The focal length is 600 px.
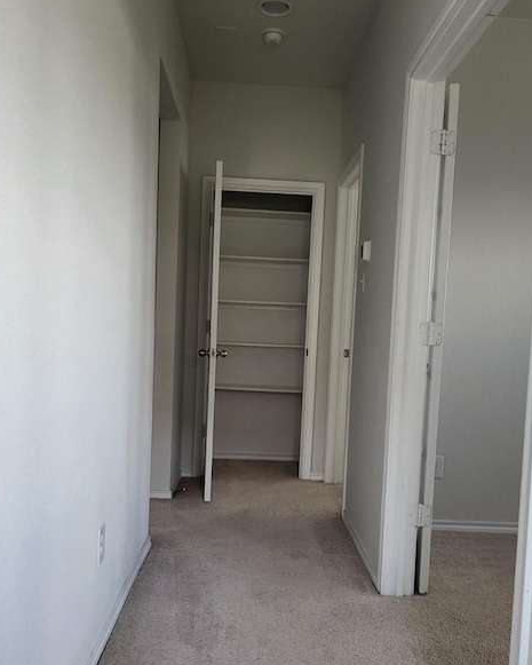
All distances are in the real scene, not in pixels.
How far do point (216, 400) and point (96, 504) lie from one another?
10.2 ft

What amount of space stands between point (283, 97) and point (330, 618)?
11.3ft

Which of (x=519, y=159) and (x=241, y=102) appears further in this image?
(x=241, y=102)

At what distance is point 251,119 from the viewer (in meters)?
4.34

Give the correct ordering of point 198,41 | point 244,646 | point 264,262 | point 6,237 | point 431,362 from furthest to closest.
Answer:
point 264,262 → point 198,41 → point 431,362 → point 244,646 → point 6,237

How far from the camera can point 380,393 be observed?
8.89 feet

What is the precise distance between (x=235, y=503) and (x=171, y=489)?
42 cm

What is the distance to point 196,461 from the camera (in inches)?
170

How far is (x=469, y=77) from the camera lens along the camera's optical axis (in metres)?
3.26

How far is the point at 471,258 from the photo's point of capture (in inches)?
129

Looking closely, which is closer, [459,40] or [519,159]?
[459,40]

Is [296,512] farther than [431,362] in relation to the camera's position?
Yes

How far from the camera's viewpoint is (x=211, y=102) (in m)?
4.32

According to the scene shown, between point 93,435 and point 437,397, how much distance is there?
1.42 meters

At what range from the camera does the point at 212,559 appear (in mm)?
2768

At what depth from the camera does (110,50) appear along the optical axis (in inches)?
74.9

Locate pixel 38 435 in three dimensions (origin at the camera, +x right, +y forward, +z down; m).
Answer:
(-0.50, 1.32, 0.23)

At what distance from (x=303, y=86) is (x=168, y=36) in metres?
1.46

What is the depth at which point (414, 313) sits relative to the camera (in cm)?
242

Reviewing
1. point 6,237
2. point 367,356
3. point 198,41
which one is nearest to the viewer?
point 6,237

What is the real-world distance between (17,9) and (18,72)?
0.36 ft

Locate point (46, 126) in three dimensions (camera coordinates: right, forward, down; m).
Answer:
(-0.48, 1.36, -0.45)

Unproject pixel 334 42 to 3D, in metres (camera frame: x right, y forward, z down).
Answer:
(0.40, 3.61, -1.67)
